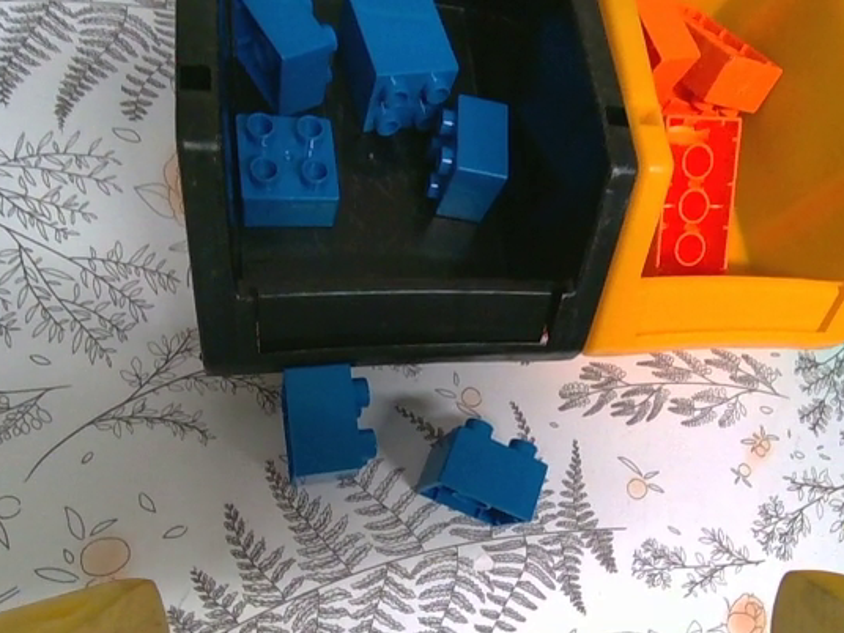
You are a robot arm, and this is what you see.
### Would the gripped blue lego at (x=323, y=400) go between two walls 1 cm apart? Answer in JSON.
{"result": false}

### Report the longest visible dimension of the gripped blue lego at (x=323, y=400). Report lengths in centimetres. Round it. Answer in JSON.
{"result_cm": 3}

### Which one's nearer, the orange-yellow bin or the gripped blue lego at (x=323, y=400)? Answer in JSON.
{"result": "gripped blue lego"}

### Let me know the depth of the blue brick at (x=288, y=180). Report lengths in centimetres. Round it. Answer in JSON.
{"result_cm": 20}

